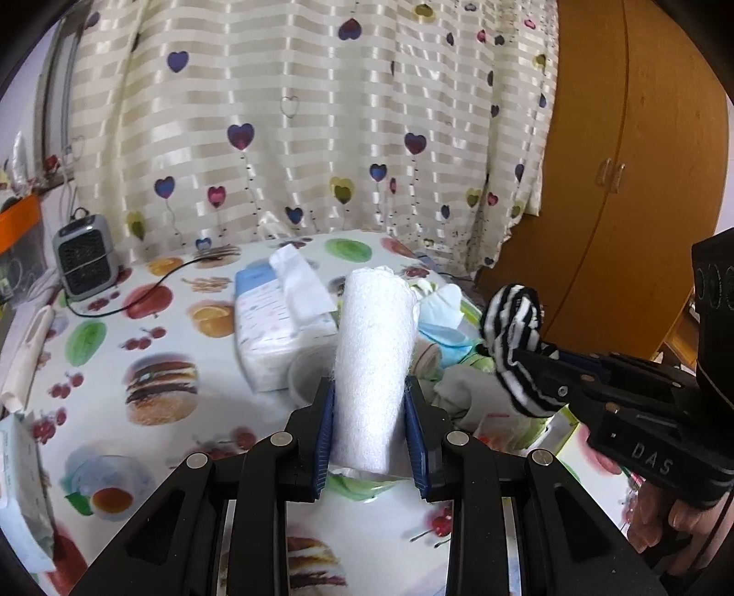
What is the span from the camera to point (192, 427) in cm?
20.7

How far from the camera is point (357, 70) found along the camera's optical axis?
45.9 centimetres

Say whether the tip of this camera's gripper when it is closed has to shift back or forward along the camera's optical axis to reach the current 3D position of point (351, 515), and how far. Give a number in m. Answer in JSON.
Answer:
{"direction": "forward", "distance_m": 0.045}

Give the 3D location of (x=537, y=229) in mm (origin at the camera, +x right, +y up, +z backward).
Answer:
(617, 297, -853)

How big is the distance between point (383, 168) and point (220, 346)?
545 millimetres

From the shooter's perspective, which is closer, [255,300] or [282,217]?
[255,300]

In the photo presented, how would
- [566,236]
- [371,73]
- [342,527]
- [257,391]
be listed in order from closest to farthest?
[342,527] < [257,391] < [371,73] < [566,236]

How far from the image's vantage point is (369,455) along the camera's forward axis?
89 millimetres

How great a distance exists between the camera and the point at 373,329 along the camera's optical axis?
0.118 meters

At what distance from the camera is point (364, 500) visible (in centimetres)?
18.7

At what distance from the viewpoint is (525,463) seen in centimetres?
6.4

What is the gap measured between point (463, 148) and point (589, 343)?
2.527 ft

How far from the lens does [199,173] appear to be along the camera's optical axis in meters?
0.461

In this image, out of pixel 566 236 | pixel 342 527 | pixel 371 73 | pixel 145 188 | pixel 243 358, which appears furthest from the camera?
pixel 566 236

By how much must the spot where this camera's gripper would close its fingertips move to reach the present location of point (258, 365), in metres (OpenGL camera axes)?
(-0.092, -0.011, -0.098)

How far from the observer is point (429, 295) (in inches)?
13.53

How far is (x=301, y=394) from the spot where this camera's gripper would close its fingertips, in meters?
0.084

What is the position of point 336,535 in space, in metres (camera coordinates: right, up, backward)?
(-0.022, -0.166, -0.160)

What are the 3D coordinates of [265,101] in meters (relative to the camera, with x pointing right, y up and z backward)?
(-0.208, 0.435, -0.437)

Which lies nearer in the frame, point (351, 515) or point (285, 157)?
point (351, 515)

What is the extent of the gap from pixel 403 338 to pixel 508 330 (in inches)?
2.24

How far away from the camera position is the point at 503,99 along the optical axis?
633 mm

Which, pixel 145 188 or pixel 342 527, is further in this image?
pixel 145 188

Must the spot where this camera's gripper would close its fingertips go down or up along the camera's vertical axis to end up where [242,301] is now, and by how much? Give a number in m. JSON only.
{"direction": "up", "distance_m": 0.045}

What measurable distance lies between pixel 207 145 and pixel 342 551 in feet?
2.211

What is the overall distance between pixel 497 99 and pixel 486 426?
94.9cm

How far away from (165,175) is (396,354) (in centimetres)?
58.3
